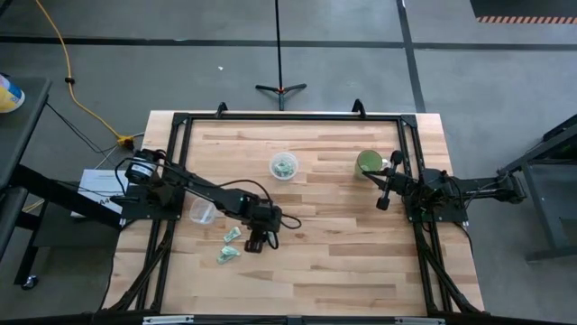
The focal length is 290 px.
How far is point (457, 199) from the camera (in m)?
0.922
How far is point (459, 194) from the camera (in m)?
0.843
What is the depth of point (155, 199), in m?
0.880
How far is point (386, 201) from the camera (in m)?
0.862
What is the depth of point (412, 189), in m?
0.857
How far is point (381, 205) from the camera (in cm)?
86.3
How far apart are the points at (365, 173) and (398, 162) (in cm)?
10.4
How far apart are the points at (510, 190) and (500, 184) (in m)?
0.036
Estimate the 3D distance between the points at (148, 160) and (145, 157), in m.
0.009
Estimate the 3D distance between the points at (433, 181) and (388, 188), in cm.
13.4
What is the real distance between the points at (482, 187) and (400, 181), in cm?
26.5
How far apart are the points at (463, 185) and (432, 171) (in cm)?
14.8
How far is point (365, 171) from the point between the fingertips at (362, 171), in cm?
1.0
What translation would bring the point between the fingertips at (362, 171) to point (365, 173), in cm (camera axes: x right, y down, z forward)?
0.6, 0.5, -0.8
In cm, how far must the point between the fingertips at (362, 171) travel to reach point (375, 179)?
4.5
